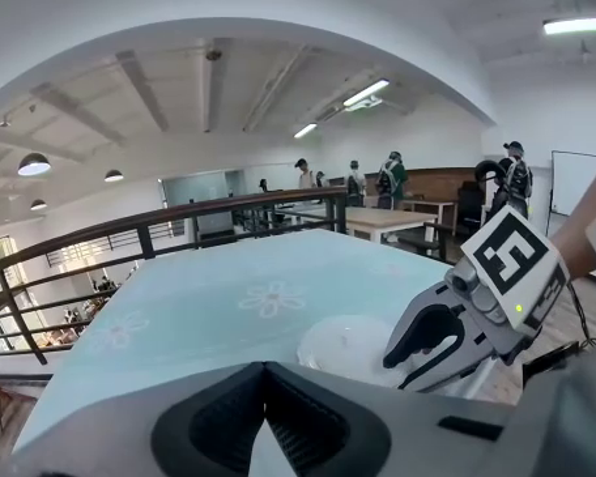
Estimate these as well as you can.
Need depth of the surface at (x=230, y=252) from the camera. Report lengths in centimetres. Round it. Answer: The camera is 81 centimetres from the surface at (x=230, y=252).
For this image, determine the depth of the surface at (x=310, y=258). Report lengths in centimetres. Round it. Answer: Close to 68 centimetres.
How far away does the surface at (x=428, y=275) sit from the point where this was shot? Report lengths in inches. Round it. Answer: Around 20 inches.
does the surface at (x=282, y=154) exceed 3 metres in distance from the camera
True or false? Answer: True
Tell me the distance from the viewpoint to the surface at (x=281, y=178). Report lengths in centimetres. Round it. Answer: Close to 626 centimetres.
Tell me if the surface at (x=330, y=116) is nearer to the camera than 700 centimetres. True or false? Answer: True
